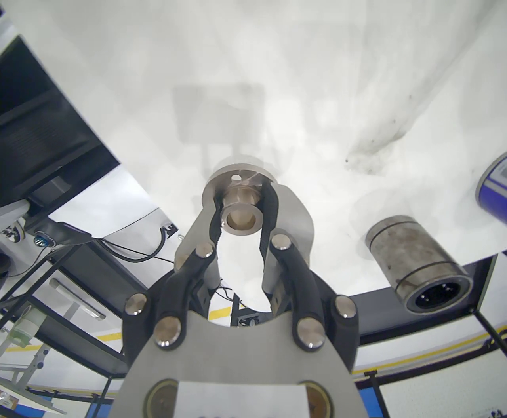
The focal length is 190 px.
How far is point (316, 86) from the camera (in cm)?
12.7
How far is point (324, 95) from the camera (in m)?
0.129
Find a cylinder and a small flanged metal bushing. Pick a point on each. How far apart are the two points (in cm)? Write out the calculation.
Cylinder: pixel (419, 260), depth ≈ 13.4 cm
Small flanged metal bushing: pixel (240, 206), depth ≈ 12.2 cm
Offset across the image ≈ 14.3 cm
Depth offset = 13.4 - 12.2 = 1.2 cm
Distance = √(offset across the image² + depth offset²) = √(14.3² + 1.2²) = 14.4 cm
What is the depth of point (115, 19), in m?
0.114
